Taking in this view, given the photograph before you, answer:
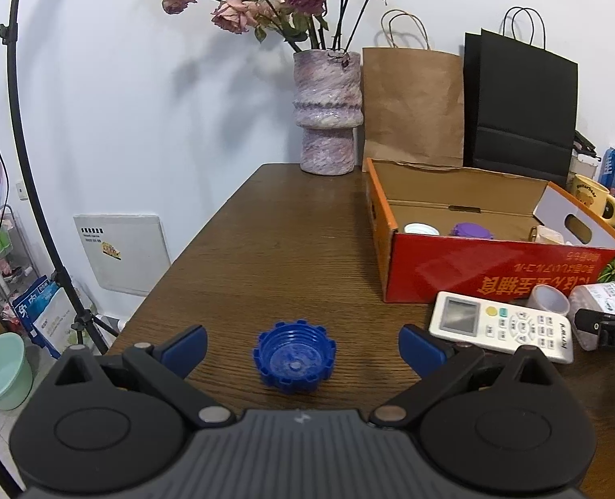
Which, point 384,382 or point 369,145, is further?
point 369,145

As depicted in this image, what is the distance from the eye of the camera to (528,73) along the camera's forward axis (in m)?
0.38

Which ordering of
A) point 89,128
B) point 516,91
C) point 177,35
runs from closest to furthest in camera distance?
point 516,91
point 177,35
point 89,128

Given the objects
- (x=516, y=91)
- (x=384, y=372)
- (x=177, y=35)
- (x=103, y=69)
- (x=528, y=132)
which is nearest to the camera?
(x=384, y=372)

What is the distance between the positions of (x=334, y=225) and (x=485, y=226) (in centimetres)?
22.4

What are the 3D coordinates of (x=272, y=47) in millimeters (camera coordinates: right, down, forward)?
(-75, -435, 538)

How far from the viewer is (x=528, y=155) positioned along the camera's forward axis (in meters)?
0.46

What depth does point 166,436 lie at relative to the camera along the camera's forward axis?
4.7 cm

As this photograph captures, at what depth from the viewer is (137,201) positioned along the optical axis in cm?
78.6

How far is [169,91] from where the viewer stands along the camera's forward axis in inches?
23.97

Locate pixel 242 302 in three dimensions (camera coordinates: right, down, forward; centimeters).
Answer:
(-5.7, 4.6, 25.9)

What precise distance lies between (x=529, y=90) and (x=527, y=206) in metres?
0.24

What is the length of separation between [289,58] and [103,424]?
67.1cm

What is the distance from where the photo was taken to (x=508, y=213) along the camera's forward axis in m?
0.42

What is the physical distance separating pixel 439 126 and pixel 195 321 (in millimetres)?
535

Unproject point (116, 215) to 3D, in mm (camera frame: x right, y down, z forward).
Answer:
(-606, -110, 815)

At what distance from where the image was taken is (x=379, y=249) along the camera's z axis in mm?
286

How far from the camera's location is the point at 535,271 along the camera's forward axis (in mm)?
217

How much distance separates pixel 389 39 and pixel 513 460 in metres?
0.67

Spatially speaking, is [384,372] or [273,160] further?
[273,160]

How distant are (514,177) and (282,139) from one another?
19.08 inches

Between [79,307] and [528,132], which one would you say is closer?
[528,132]

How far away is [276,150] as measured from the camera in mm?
662
